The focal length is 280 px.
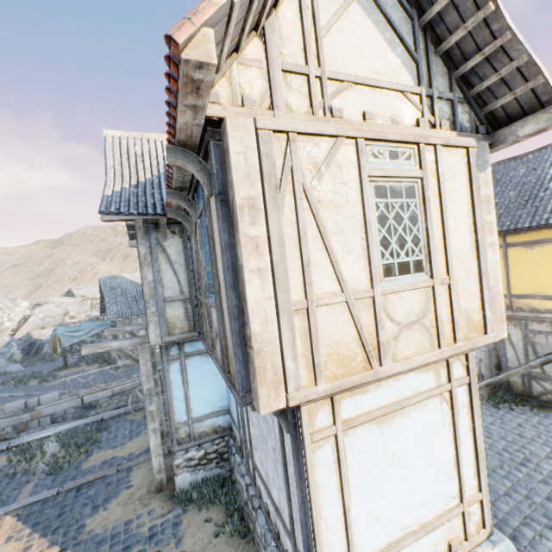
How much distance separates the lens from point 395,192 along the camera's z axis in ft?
11.5

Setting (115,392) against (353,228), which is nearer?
(353,228)

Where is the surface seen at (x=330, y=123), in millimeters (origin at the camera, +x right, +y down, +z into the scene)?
(619, -1719, 3117)

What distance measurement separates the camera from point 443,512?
3955 millimetres

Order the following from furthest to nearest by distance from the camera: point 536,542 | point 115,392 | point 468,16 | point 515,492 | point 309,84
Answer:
point 115,392 > point 515,492 > point 536,542 > point 468,16 > point 309,84

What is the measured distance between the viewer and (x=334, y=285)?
314cm

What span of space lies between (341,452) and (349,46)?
497cm

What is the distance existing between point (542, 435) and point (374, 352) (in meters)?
8.44

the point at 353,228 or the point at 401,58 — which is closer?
the point at 353,228

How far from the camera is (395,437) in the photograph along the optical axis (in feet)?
12.0

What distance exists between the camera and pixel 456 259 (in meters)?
3.90

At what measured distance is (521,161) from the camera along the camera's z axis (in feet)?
35.6

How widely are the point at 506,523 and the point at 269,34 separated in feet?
29.8

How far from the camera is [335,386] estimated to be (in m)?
3.05

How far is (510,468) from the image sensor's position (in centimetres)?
670

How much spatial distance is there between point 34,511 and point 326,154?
1079 centimetres

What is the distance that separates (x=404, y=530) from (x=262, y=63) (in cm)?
604

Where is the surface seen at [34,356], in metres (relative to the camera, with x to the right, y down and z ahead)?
(-21.77, 7.28, 24.92)

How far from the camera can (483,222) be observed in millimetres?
4066

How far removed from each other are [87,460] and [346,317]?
10.6m

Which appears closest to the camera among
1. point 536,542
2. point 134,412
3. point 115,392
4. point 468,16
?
point 468,16

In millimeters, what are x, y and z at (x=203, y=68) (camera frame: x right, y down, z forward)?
(-520, -1497, 1991)

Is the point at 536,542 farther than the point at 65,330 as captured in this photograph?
No
